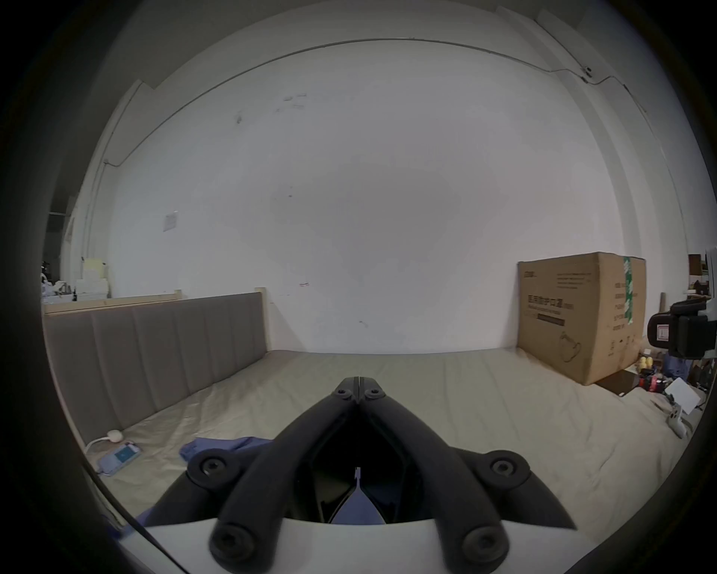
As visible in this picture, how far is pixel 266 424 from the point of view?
1.580 ft

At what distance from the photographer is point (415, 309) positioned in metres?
1.098

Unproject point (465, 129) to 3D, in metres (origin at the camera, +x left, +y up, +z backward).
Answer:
(-0.690, 1.024, -1.010)

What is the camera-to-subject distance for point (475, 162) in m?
1.016

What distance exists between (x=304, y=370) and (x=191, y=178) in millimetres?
1798

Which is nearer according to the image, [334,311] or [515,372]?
[515,372]

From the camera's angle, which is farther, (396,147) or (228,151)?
(228,151)

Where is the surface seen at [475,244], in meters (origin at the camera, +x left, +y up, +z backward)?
(-0.642, 0.236, -1.042)

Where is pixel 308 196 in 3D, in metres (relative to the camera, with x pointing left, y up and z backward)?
(0.297, 0.539, -1.154)

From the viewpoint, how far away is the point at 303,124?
114.3 cm

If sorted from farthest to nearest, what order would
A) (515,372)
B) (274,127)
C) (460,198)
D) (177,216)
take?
(177,216) > (274,127) > (460,198) > (515,372)

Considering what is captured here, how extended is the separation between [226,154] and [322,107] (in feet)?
2.698

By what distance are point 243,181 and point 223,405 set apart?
135.7 centimetres

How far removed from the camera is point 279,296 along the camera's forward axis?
3.937ft

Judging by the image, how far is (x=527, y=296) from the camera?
917 millimetres

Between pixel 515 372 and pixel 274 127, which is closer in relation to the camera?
pixel 515 372

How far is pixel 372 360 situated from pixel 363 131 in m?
1.338

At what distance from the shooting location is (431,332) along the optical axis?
3.576ft

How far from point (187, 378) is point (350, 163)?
1336mm

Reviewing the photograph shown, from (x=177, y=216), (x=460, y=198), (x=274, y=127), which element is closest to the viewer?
(x=460, y=198)

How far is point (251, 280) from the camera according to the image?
1222 mm

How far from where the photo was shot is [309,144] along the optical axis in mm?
1142

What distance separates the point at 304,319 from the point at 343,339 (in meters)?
0.253
